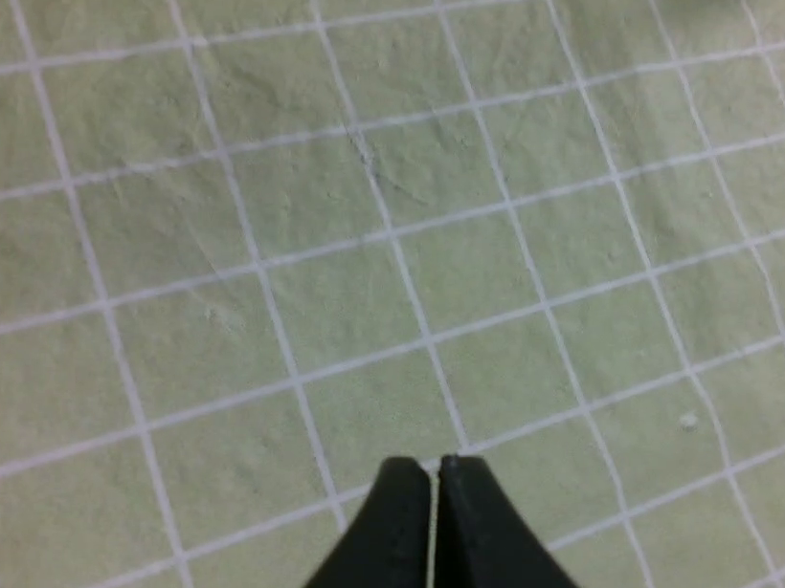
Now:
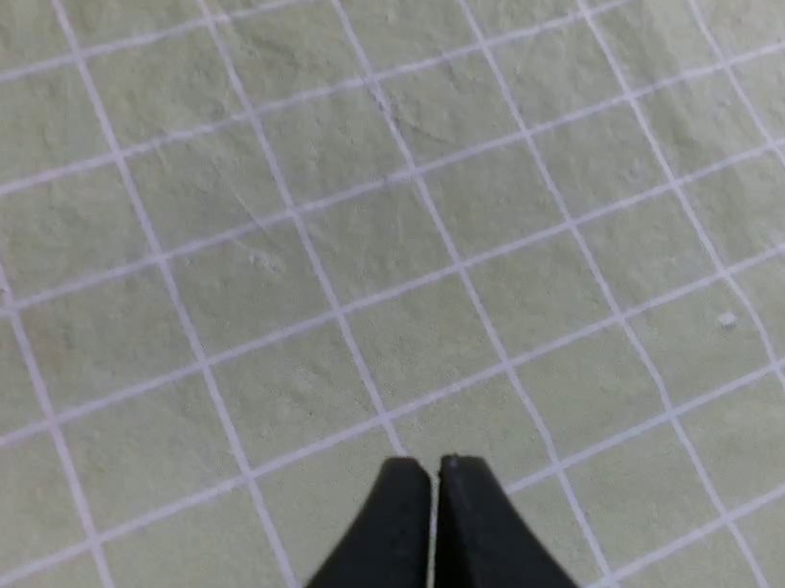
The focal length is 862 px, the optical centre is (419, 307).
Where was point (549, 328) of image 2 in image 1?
[513, 416]
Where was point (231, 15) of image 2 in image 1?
[210, 40]
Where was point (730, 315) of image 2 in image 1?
[692, 416]
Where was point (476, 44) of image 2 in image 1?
[467, 103]
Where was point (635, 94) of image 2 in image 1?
[621, 175]
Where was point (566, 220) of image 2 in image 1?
[541, 301]
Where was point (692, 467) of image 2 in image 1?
[640, 573]
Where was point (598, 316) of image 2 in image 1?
[563, 406]
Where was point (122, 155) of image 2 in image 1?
[72, 183]
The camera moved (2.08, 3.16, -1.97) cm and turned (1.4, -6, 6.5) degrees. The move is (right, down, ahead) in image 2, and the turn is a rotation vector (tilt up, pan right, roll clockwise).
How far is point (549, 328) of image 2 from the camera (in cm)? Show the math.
Same point in image 1: (513, 416)
Lens distortion: small
Corrected for the turn = (513, 416) rotated by (-1.4, 6, -6.5) degrees = (619, 423)
Shift in y = 423 - 328 = 95 px
Pixels from centre = 423 - 307 = 116 px
Depth = (focal length * move down - pixels from centre * move ahead) / shift = (862 * 3.16 - 116 * (-1.97)) / 95 = (2723.92 - (-228.52)) / 95 = 2952.44 / 95 = 31.1 cm
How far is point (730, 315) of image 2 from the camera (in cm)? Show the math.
Same point in image 1: (692, 416)
Lens distortion: small
Corrected for the turn = (692, 416) rotated by (-1.4, 6, -6.5) degrees = (808, 404)
Shift in y = 404 - 315 = 89 px
Pixels from centre = 404 - 307 = 97 px
Depth = (focal length * move down - pixels from centre * move ahead) / shift = (862 * 3.16 - 97 * (-1.97)) / 89 = (2723.92 - (-191.09)) / 89 = 2915.01 / 89 = 32.8 cm
